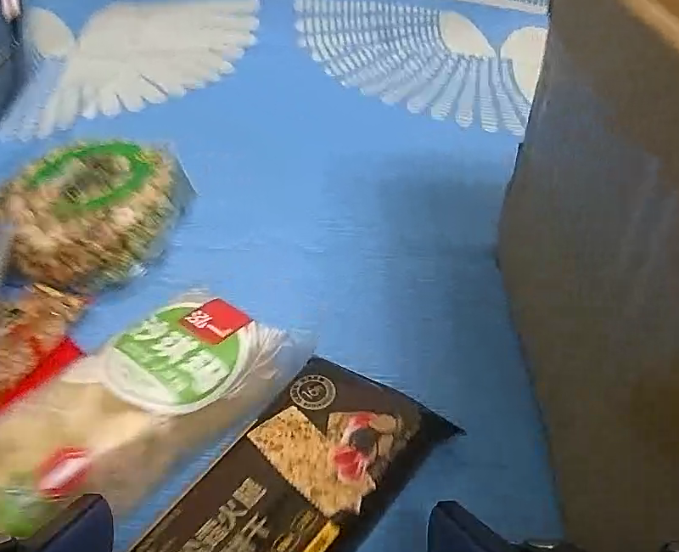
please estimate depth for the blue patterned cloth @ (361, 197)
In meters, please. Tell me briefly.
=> Approximately 0.302 m.
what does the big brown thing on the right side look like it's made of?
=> it looks like it's made of cardboard.
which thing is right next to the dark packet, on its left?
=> a clear packet with a green and white label
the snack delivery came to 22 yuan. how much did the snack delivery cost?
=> 22 yuan
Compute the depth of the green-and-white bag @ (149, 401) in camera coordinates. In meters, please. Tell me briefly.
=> Estimated at 0.168 m.
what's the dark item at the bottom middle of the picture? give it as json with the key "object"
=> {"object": "dark food packet with a picture of crackers on it"}
